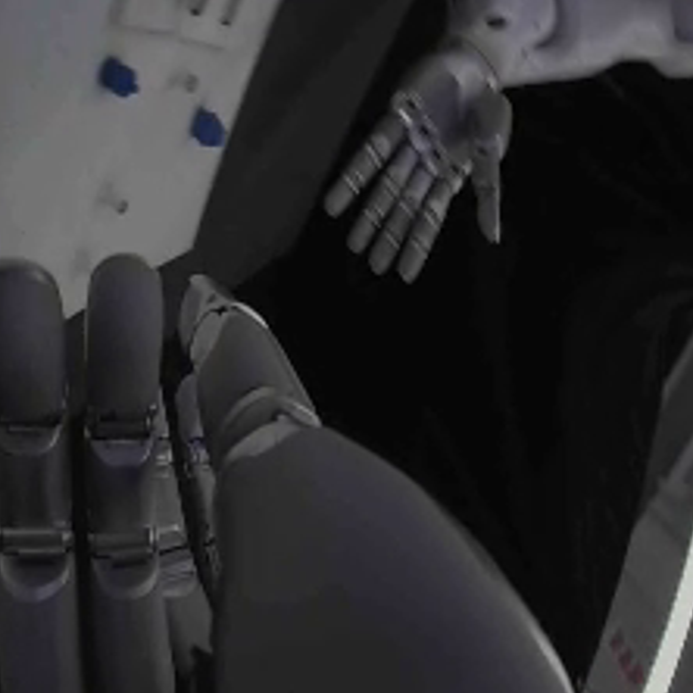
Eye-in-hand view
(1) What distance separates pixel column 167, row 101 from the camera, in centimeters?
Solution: 25.1 cm
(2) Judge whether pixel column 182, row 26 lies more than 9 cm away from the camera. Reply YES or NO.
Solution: YES
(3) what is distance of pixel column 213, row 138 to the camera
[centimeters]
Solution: 29.4 cm
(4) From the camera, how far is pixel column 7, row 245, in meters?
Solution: 0.174 m
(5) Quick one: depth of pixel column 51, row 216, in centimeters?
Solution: 19.9 cm
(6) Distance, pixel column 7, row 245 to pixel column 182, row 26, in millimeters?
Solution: 139 mm
